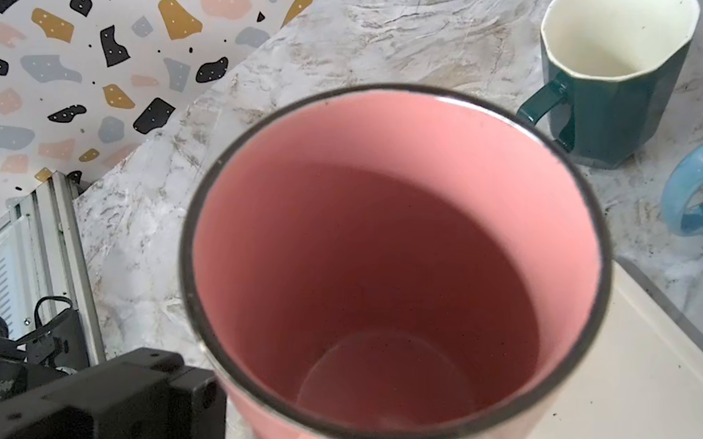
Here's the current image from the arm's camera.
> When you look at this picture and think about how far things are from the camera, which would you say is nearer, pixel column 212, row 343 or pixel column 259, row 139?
pixel column 212, row 343
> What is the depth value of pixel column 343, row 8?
0.576 m
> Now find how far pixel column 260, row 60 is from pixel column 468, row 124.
0.523 m
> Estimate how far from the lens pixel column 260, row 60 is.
0.594 m
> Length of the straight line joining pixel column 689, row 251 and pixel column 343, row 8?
0.426 m
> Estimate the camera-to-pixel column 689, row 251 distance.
0.326 m
